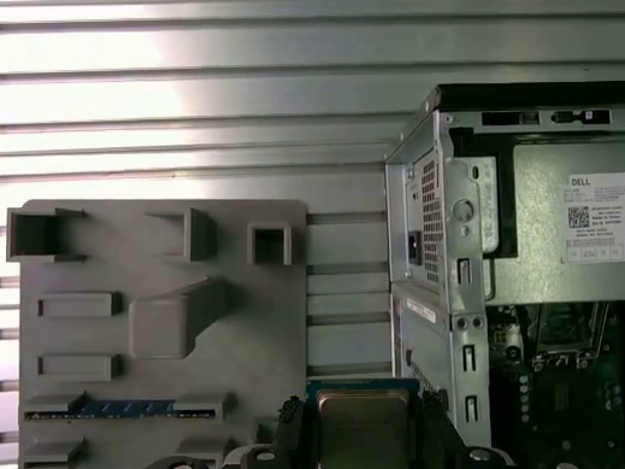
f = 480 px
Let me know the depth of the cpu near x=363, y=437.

approximately 14.7 centimeters

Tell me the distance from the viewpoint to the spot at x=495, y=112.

approximately 21.1 centimeters

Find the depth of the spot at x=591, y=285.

approximately 22.0 centimeters

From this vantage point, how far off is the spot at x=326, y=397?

approximately 14.8 centimeters

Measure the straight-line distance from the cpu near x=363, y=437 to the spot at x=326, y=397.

approximately 1.7 centimeters

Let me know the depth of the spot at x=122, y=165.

approximately 38.2 centimeters

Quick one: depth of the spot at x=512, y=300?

approximately 21.9 centimeters

